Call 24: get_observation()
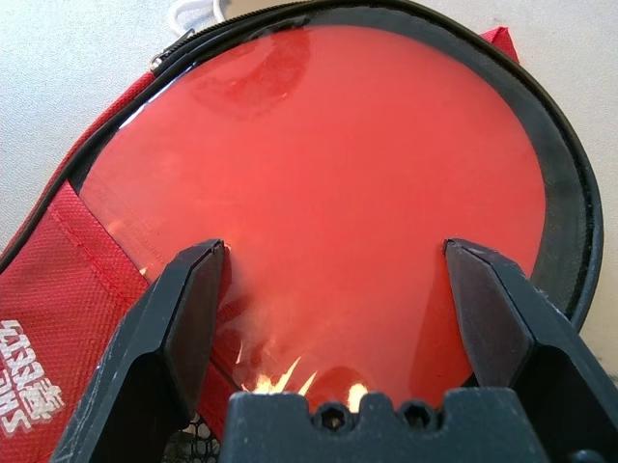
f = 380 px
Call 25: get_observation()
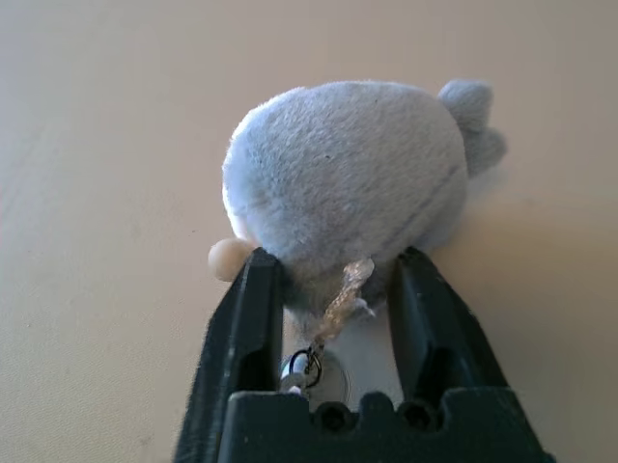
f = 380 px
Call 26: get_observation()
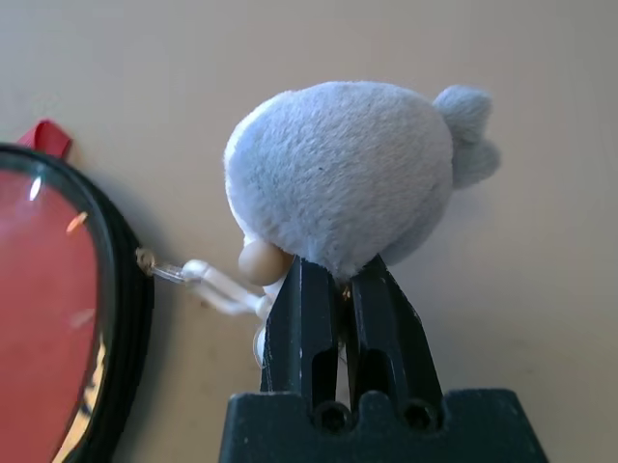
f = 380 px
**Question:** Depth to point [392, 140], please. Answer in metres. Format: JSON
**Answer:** {"answer_m": 0.101}

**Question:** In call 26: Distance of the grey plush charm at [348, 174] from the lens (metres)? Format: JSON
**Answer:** {"answer_m": 0.100}

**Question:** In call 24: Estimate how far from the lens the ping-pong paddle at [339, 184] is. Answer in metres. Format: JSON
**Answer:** {"answer_m": 0.134}

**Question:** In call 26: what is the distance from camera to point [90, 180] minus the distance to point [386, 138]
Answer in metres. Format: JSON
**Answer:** {"answer_m": 0.090}

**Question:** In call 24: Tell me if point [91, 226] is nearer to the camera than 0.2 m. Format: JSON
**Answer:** {"answer": true}

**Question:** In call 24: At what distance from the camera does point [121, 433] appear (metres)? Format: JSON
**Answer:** {"answer_m": 0.063}

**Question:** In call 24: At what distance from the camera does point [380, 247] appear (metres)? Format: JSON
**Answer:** {"answer_m": 0.125}

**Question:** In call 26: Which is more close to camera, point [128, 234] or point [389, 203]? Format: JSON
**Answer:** {"answer": "point [389, 203]"}

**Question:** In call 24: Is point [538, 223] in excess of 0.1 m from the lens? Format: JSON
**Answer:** {"answer": true}

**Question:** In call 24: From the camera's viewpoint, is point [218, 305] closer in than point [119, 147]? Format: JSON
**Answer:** {"answer": true}

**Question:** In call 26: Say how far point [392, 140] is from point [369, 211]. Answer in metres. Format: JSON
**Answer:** {"answer_m": 0.020}

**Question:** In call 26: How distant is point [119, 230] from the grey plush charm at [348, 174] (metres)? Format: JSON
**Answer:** {"answer_m": 0.116}

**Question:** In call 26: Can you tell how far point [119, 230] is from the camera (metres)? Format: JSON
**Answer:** {"answer_m": 0.168}

